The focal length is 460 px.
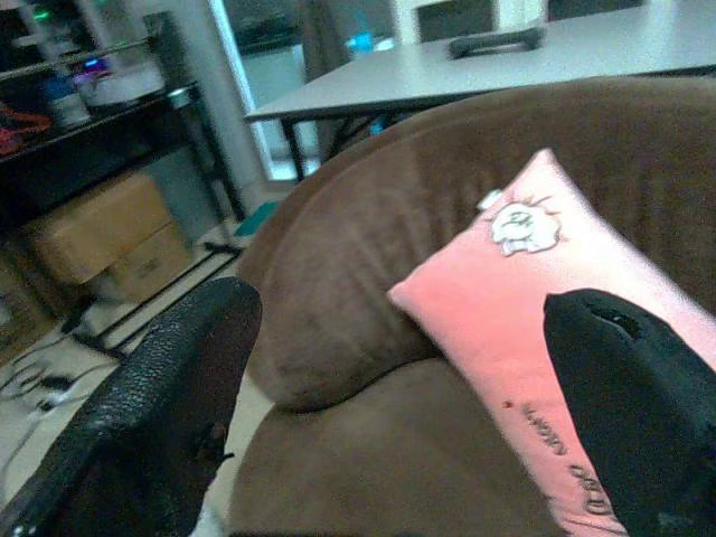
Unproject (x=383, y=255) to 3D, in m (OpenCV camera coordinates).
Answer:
(0.031, -0.019, 0.661)

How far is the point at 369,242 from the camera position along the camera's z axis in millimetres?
656

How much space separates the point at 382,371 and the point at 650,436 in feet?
2.16

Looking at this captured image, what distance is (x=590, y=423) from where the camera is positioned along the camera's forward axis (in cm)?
8.6

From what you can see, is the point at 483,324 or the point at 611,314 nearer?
the point at 611,314

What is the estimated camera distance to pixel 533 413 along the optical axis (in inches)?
18.73

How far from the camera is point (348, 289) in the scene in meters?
0.65

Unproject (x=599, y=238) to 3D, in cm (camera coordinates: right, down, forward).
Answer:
(26.9, -3.4, 51.4)

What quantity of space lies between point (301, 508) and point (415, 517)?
13.9 centimetres

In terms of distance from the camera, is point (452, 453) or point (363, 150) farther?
point (363, 150)

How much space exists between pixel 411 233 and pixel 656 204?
30.6cm

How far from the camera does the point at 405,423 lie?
61.6cm

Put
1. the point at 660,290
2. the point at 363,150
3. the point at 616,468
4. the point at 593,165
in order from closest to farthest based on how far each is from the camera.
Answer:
the point at 616,468
the point at 660,290
the point at 593,165
the point at 363,150

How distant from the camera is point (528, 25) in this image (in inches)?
47.07

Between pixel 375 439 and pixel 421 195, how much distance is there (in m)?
0.34

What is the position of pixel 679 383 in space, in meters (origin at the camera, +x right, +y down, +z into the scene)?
(0.046, 0.017, 0.066)

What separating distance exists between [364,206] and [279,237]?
0.13 m

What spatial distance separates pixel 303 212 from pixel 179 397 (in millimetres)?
600

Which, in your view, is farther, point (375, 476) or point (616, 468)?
point (375, 476)

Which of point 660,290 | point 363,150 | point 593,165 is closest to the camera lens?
point 660,290

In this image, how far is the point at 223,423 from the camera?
0.08 m

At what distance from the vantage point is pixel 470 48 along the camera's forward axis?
3.237ft

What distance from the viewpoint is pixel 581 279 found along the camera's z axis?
49.1 cm
